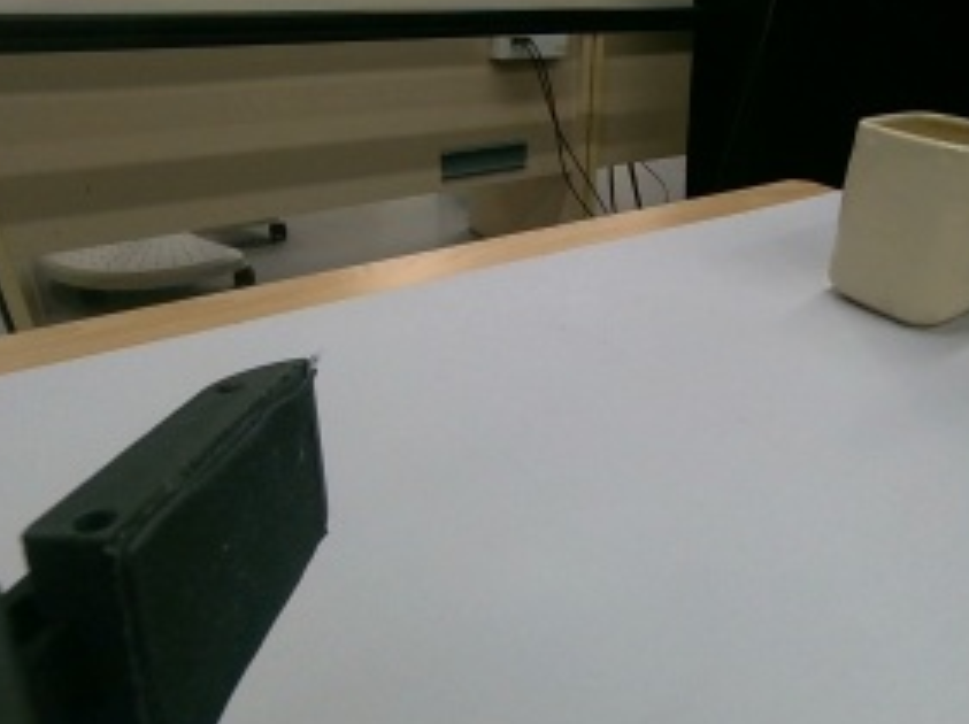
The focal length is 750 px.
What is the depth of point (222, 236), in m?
2.045
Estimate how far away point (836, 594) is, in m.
0.255
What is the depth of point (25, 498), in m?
0.281
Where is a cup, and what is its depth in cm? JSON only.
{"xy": [932, 218], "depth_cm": 40.8}
